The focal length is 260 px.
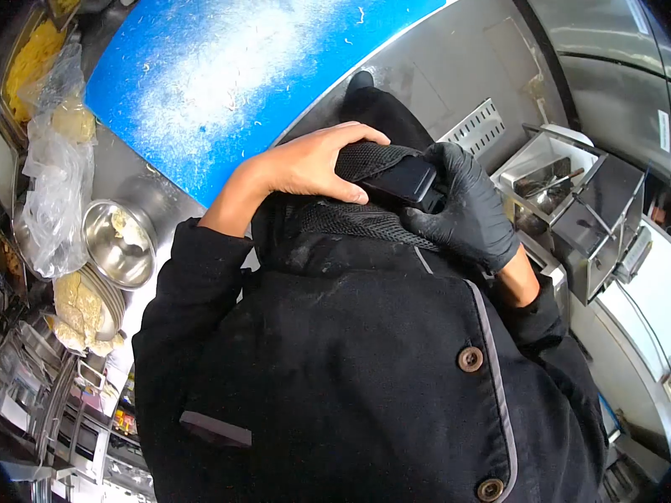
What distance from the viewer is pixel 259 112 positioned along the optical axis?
292 millimetres

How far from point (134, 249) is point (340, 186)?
16.99 inches

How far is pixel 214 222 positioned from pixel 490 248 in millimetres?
278

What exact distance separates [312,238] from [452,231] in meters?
0.144

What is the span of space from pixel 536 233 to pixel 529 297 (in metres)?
1.092

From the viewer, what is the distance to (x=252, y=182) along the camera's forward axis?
9.57 inches

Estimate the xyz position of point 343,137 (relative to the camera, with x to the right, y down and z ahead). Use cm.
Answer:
(0.8, -12.4, 26.1)

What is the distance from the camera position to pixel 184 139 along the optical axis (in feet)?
0.955

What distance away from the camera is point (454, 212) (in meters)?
0.226

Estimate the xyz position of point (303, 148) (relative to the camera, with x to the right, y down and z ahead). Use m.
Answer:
(-0.032, -0.105, 0.247)

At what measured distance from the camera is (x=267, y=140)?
1.046 ft

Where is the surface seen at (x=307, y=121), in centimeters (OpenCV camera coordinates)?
(-12.4, -57.8, 103.7)

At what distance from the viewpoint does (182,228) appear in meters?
0.258

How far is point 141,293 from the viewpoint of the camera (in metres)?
0.354

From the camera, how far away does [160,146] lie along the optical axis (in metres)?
0.289

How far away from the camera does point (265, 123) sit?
0.998ft
